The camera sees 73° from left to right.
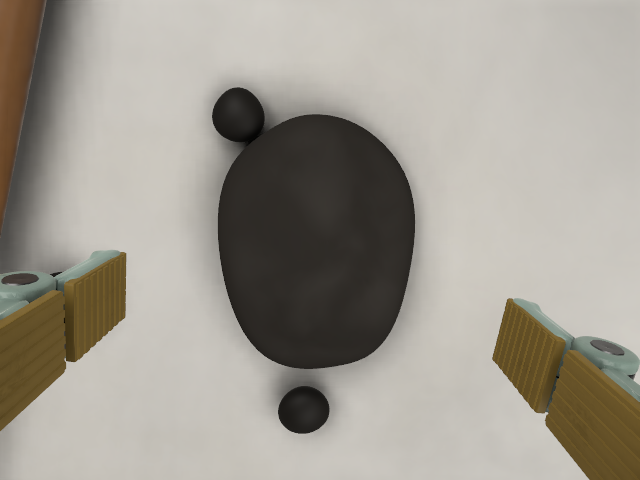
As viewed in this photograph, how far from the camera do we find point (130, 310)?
1.102ft

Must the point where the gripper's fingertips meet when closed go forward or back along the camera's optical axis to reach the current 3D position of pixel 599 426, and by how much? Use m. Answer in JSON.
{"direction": "back", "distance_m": 0.068}

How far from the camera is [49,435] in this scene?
1.197ft

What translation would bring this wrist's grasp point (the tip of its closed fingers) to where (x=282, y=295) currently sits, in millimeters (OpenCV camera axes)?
(-22, 4, 73)

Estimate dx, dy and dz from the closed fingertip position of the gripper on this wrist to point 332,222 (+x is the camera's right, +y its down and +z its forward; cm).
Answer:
(1.0, -4.2, 6.5)

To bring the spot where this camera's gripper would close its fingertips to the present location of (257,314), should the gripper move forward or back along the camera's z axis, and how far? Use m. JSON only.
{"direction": "forward", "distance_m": 0.080}

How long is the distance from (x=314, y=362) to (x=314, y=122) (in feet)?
0.533

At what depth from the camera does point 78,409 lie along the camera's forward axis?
0.359 m

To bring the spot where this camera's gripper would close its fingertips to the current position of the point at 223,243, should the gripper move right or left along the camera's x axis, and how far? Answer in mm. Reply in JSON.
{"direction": "left", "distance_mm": 61}

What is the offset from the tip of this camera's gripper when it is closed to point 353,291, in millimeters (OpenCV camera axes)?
(24, 2, 77)

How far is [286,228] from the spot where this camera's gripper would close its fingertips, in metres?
0.077

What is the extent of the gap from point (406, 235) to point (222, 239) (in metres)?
0.124

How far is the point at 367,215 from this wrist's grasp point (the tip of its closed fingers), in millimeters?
93

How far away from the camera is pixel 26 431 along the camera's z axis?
36.4 cm

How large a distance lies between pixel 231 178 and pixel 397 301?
140 mm

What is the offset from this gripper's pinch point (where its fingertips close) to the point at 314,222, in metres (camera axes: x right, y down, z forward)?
(-0.001, -0.042, 0.063)

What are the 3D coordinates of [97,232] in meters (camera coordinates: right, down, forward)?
(-0.165, -0.006, 0.320)

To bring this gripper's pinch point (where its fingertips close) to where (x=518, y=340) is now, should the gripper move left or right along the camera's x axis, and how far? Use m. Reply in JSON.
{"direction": "right", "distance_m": 0.088}

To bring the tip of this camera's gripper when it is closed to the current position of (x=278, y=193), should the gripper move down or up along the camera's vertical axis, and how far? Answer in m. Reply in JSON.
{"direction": "up", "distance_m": 0.060}

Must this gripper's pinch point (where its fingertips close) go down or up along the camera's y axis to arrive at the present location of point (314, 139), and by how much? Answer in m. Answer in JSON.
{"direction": "up", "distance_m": 0.094}
